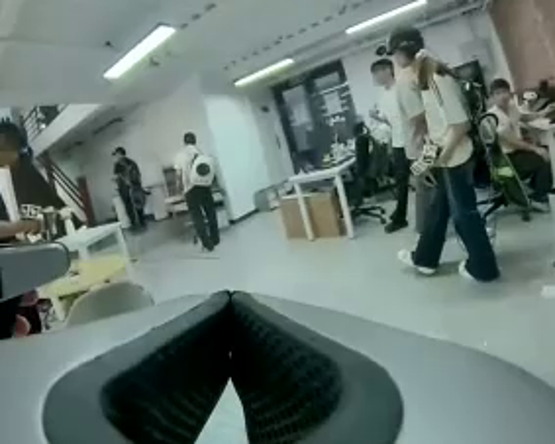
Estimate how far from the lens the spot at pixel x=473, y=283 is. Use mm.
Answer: about 1787 millimetres
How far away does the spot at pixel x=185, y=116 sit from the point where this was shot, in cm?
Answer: about 469.8 centimetres
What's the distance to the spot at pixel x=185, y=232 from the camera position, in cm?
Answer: about 489.4 centimetres
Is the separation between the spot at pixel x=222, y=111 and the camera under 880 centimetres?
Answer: yes
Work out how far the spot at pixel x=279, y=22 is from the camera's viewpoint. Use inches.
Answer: about 139.3 inches
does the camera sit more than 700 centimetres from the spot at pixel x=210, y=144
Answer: no
